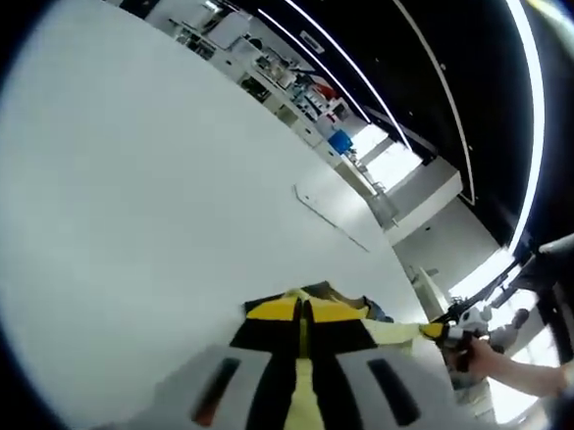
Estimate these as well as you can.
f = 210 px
How far off is pixel <297, 145> from whoever took this picture?
726 millimetres

Can you estimate how far pixel <222, 350> is from pixel <291, 194>?
335 millimetres

Could you check which is nearer to the camera, pixel <450, 267> or pixel <184, 324>?
pixel <184, 324>

Which is closer to where the photo was taken from, pixel <254, 253> or pixel <222, 350>?
pixel <222, 350>

Estimate the camera's range to pixel <291, 194>.
386 millimetres

What's the depth of pixel <181, 129> in this frame?
242 millimetres

Let me check the distance from pixel <254, 253> to pixel <297, 145>.
597 millimetres

